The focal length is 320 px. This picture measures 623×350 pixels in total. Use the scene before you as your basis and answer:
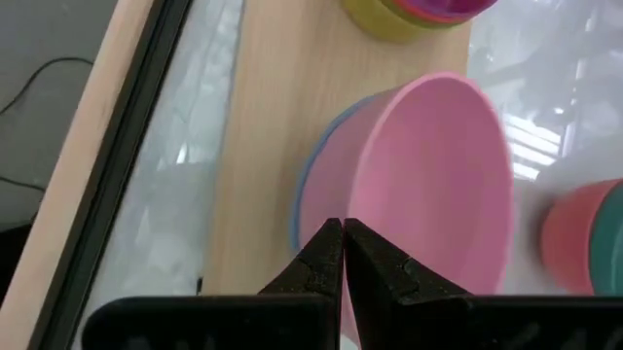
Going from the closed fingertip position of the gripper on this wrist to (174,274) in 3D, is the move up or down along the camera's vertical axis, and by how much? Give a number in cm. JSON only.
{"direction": "down", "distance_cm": 5.5}

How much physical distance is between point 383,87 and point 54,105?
1.05m

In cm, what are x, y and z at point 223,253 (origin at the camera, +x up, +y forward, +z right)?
(-5.2, 21.9, -6.3)

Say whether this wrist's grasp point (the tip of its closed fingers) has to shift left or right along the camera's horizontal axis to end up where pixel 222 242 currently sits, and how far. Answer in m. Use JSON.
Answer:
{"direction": "left", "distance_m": 0.074}

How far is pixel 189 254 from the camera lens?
24.4cm

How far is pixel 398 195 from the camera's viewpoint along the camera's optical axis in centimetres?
21.1

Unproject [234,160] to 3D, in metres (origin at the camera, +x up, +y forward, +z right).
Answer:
(0.012, 0.222, -0.056)

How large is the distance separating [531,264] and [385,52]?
311mm

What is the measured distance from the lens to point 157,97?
24.2cm

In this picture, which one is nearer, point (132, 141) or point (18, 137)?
point (132, 141)

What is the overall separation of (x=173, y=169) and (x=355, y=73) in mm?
162

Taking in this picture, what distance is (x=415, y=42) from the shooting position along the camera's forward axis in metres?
0.26

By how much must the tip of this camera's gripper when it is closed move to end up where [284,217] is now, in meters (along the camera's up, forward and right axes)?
(-0.009, 0.123, -0.032)

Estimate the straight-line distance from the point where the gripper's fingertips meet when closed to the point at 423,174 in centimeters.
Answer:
11.7

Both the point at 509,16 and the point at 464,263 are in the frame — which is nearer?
the point at 464,263

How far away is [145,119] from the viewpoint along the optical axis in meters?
0.23

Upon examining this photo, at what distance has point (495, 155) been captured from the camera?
18.5cm

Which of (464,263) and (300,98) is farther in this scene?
(300,98)

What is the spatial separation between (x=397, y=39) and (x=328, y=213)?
0.18m

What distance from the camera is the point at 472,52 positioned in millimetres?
347

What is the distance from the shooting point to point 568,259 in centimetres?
32.9

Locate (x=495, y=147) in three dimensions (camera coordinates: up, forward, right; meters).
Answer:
(0.018, 0.183, 0.106)

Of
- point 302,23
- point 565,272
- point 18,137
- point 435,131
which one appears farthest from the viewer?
point 18,137

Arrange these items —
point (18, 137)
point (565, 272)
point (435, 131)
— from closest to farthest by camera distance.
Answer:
point (435, 131)
point (565, 272)
point (18, 137)

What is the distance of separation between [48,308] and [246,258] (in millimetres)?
138

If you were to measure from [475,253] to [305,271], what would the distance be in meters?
0.16

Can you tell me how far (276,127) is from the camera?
0.23m
